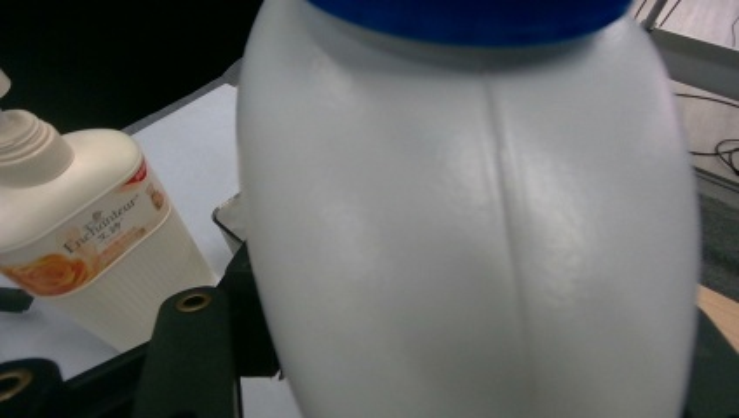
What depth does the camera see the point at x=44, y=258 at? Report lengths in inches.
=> 8.3 inches or so.
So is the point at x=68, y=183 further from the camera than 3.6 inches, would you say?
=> Yep
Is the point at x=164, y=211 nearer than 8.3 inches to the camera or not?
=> Nope
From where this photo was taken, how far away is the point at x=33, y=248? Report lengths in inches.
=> It's 8.0 inches away.
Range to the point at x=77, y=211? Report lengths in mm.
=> Looks like 212 millimeters.
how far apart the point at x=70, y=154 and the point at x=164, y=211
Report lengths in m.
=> Just about 0.070 meters.
